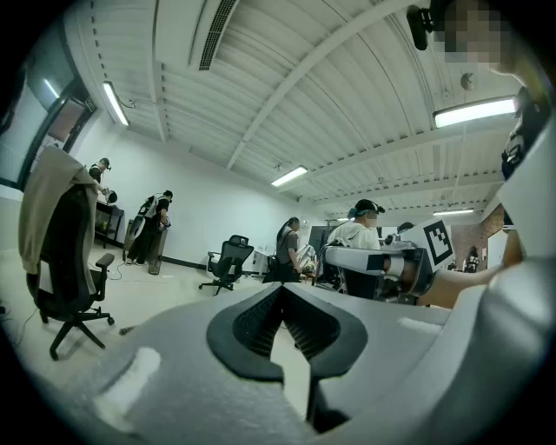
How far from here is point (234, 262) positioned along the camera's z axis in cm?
193.0

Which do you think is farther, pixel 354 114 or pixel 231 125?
pixel 231 125

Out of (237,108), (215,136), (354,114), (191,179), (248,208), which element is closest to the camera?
(354,114)

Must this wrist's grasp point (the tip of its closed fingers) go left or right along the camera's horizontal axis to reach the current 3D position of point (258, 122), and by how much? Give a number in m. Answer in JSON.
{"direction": "left", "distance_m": 0.338}

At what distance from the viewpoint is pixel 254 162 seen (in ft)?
10.197

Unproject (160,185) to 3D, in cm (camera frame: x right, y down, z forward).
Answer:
(-276.3, -77.9, 235.0)

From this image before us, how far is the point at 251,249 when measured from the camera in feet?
6.711

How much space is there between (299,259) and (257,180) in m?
2.656

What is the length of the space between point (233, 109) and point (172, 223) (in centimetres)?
266.1

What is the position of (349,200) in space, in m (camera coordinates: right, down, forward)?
(2.075, -0.568, 3.635)

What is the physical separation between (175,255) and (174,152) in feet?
8.159

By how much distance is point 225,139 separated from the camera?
2413 mm

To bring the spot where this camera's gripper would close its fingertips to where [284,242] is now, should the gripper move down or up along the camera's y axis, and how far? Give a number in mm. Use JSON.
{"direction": "down", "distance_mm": 287}

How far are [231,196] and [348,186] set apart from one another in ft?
10.233

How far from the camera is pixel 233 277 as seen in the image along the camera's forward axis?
1897 mm

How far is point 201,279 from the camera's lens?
7.332 feet

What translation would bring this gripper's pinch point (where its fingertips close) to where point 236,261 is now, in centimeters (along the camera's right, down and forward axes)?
(-69.4, 60.9, 185.1)

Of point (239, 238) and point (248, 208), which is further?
point (248, 208)

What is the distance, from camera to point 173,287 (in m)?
1.537

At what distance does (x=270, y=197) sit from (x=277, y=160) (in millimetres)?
1368

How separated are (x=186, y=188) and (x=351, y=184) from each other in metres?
4.093

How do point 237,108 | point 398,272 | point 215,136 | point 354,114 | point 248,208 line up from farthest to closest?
point 248,208 → point 215,136 → point 237,108 → point 354,114 → point 398,272

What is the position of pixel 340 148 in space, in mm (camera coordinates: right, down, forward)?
(1068, -1254, 2024)

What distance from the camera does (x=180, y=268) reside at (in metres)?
2.364

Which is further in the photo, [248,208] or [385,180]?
[248,208]

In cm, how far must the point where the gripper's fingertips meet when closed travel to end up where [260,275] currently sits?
388.9

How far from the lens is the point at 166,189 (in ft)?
7.990
